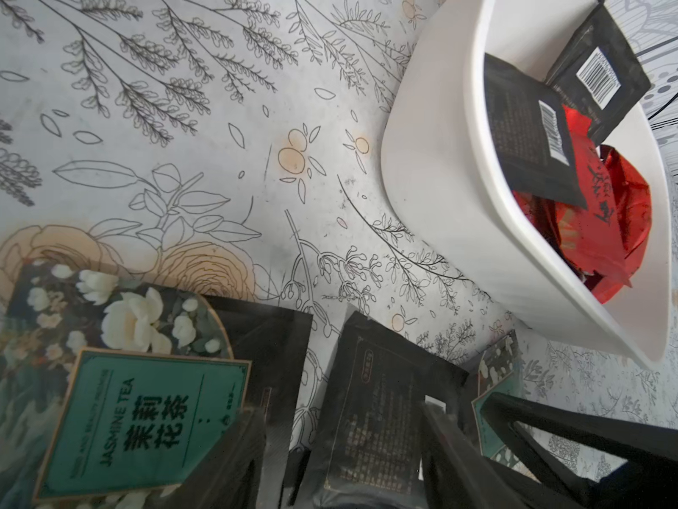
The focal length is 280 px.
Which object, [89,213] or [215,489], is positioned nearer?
[215,489]

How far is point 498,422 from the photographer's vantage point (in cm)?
15.4

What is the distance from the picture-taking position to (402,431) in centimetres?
13.5

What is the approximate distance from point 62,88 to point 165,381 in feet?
0.298

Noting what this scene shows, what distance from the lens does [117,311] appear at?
0.087 meters

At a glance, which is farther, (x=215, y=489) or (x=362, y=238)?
(x=362, y=238)

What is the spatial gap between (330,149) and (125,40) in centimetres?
8.3

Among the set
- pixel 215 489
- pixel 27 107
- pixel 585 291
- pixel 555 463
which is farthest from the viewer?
pixel 555 463

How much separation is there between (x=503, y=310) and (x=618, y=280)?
0.066 meters

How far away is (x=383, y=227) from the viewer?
15.3 cm

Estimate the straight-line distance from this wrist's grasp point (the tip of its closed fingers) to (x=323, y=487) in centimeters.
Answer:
4.1

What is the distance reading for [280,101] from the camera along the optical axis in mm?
126

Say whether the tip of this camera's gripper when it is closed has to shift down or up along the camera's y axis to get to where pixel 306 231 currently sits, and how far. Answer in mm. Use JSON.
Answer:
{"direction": "up", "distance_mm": 60}

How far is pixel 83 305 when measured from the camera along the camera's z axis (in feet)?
0.272

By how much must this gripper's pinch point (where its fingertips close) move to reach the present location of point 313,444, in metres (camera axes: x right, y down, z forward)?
(-0.010, 0.022, 0.022)

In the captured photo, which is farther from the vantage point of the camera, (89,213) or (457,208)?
(457,208)

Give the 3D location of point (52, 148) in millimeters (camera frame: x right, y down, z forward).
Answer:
(-86, -30, 85)

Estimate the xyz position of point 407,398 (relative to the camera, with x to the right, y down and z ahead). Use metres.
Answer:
(0.034, 0.067, 0.142)

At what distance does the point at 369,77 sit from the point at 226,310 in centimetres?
13.3

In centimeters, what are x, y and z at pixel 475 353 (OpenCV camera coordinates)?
(8.9, 6.0, 18.7)

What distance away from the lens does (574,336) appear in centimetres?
18.6

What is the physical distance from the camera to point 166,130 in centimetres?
10.1

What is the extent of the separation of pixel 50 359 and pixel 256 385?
6.0cm

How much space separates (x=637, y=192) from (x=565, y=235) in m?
0.076

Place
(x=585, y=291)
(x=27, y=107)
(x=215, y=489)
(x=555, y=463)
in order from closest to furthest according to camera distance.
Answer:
1. (x=215, y=489)
2. (x=27, y=107)
3. (x=585, y=291)
4. (x=555, y=463)

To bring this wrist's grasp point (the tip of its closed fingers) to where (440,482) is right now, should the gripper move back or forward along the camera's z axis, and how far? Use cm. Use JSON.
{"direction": "back", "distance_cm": 2.2}

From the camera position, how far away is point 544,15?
17.3cm
